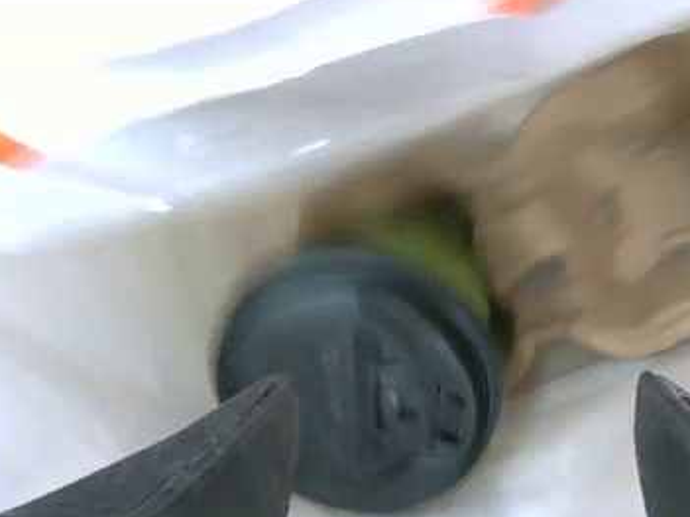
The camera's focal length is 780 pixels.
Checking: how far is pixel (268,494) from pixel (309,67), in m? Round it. 0.07 m.
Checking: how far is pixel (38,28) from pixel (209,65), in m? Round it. 0.02 m.
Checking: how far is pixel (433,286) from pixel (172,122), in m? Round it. 0.11 m.
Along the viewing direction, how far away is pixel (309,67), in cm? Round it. 13 cm.
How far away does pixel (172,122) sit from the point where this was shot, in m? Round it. 0.13 m.
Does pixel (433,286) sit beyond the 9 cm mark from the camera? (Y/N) Y.
